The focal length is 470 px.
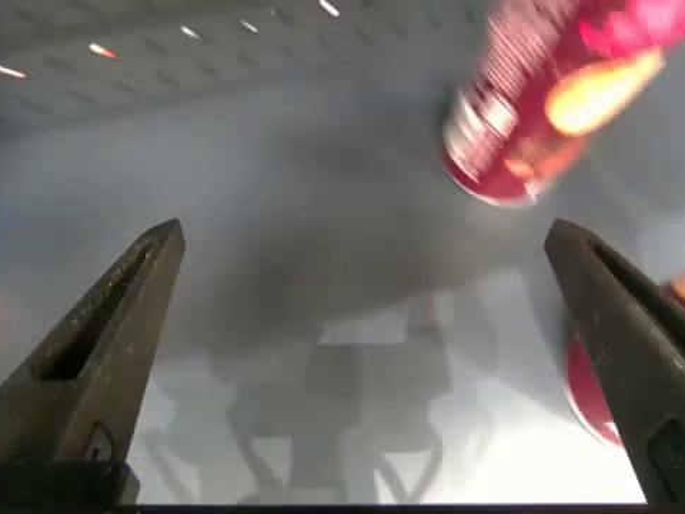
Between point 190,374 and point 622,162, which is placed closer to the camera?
point 190,374

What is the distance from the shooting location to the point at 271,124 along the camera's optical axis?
0.27 metres

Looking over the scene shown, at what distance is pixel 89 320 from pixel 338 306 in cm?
14.6

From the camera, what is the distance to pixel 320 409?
0.21 metres

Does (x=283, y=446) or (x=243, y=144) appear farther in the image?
(x=243, y=144)

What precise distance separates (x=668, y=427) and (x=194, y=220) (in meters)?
0.21

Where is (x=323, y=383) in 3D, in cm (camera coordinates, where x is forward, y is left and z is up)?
(21.1, 0.8, -5.8)

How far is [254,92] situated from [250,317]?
0.14m

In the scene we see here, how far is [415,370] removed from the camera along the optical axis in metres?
0.22

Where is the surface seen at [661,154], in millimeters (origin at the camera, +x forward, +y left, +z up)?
(268, -182, 58)

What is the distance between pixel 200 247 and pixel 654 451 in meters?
0.20

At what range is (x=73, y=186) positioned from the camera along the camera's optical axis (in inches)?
9.64

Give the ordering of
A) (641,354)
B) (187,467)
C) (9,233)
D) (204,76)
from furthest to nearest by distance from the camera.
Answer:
(204,76)
(9,233)
(187,467)
(641,354)

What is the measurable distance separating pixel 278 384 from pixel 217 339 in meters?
0.04

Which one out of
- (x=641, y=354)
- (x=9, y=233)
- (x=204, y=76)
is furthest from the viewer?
(x=204, y=76)

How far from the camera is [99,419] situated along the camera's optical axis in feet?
0.26

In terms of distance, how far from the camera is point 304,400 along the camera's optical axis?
8.19 inches

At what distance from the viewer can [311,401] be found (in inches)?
8.19

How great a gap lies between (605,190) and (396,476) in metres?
0.19

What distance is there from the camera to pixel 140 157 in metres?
0.25

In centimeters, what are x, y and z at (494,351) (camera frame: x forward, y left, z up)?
(22.3, -7.3, -4.5)

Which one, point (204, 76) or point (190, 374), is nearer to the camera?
point (190, 374)

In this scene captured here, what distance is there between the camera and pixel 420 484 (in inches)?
7.76
